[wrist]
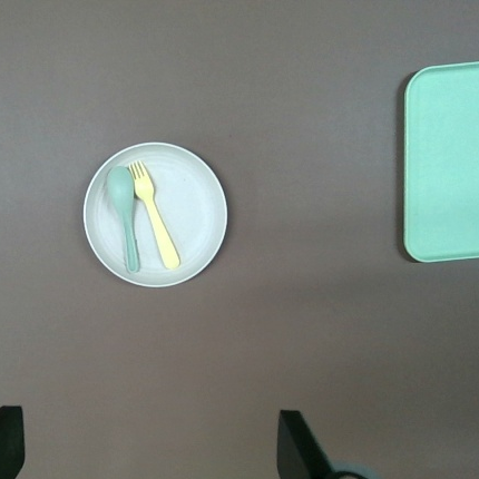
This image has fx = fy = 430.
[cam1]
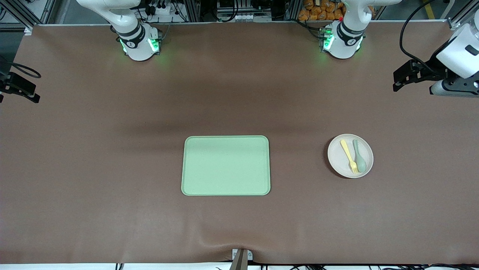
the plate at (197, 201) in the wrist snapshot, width 20.4 cm.
